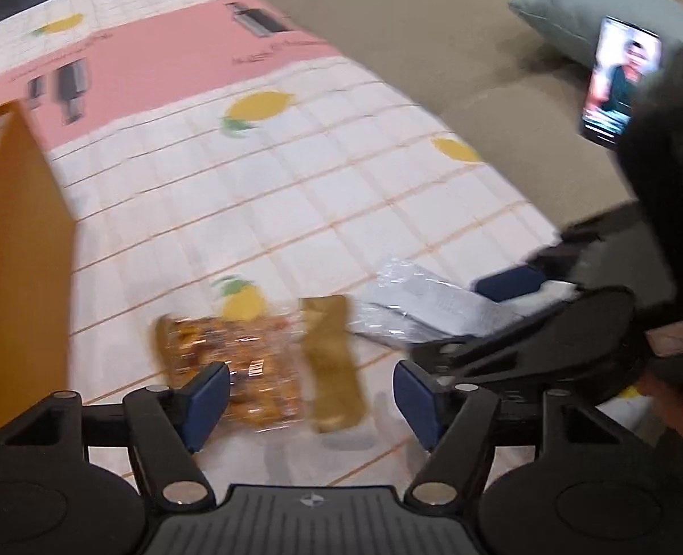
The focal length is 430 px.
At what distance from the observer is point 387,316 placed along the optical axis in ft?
0.82

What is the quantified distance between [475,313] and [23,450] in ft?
0.77

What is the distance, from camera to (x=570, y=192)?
0.35 metres

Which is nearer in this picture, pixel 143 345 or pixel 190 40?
pixel 143 345

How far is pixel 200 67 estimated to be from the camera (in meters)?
0.41

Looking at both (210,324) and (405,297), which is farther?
(405,297)

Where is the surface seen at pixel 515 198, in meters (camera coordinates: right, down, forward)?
(0.143, -0.063, 0.325)

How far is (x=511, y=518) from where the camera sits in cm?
5.2

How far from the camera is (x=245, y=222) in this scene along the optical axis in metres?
0.29

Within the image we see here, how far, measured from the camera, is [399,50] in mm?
475

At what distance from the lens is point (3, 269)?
153mm

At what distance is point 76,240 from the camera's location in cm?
26.3

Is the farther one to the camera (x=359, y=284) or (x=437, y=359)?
(x=359, y=284)

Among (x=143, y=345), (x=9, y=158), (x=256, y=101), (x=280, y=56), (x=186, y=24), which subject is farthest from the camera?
(x=186, y=24)

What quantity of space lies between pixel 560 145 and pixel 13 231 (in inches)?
18.36

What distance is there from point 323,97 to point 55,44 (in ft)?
1.53

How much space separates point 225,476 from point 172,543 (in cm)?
16.5

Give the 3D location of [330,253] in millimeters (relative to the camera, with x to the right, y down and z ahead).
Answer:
(-7, -16, 279)

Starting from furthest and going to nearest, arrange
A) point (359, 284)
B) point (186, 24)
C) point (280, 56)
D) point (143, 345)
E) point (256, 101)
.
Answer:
point (186, 24) → point (280, 56) → point (256, 101) → point (359, 284) → point (143, 345)

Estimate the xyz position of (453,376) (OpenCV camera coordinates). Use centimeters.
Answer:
(4.6, 4.1, 16.9)

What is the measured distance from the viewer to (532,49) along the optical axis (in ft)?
1.70

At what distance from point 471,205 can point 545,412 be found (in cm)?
25.0

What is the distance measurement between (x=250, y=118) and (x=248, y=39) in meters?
0.18
